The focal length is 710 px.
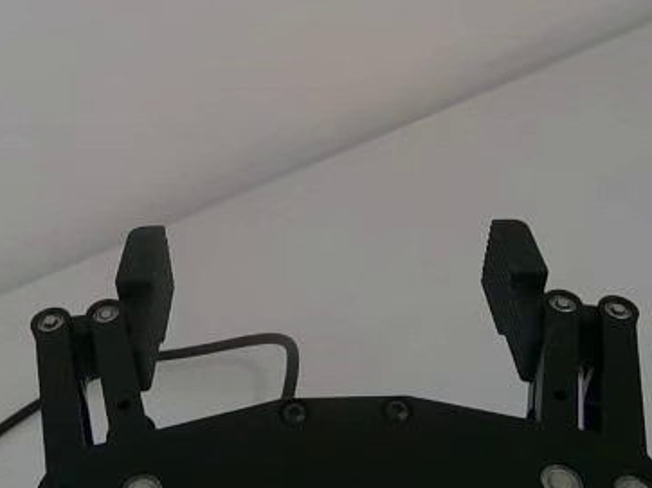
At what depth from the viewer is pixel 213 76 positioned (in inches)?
17.41

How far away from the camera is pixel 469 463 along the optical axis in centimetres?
11.5

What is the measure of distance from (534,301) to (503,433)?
0.165ft

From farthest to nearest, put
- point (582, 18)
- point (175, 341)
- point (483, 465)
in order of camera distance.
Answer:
point (582, 18)
point (175, 341)
point (483, 465)

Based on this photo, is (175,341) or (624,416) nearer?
(624,416)

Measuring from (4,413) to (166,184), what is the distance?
0.543 feet

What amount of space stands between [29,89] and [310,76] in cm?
18.1

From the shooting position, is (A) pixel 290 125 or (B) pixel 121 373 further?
(A) pixel 290 125

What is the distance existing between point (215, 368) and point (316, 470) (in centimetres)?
29.1

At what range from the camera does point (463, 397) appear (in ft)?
1.176

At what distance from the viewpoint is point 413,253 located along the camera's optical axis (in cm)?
45.1

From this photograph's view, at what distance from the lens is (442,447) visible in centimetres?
11.7

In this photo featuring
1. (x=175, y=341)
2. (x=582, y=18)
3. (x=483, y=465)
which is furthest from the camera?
(x=582, y=18)

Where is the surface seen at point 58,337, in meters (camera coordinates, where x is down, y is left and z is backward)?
(0.020, 0.056, -0.148)

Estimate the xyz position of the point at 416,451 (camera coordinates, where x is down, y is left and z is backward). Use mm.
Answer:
(33, -15, -116)

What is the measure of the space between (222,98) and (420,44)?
0.156m

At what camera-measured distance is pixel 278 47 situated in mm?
456

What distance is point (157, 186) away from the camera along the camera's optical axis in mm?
454

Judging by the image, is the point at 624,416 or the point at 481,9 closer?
the point at 624,416

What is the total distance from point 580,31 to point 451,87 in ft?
0.451

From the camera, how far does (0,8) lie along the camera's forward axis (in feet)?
1.201

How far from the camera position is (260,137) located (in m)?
0.476

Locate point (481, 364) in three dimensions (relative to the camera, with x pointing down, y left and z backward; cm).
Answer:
(6.2, -8.1, -37.6)
